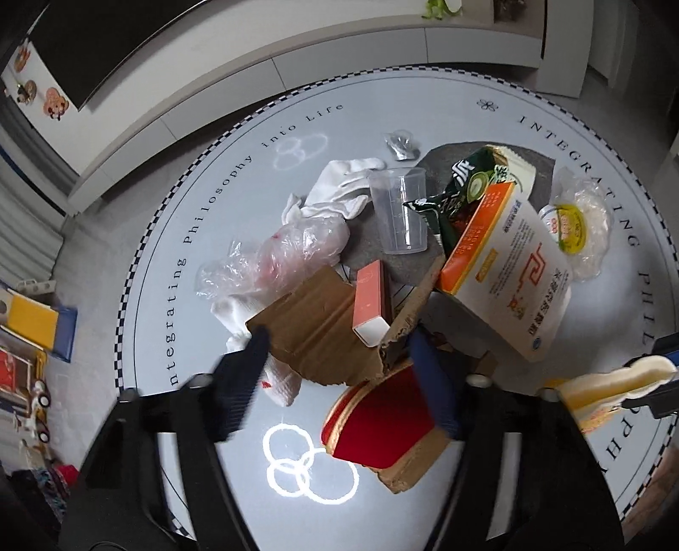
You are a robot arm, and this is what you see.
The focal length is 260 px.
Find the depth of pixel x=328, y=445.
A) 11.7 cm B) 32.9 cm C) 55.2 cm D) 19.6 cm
A)

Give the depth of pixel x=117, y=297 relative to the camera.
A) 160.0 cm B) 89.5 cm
B)

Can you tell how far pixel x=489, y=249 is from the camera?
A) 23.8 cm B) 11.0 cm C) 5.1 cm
B)

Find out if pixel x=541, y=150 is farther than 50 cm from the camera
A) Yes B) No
B)

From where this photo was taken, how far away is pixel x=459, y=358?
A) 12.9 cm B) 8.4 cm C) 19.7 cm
B)

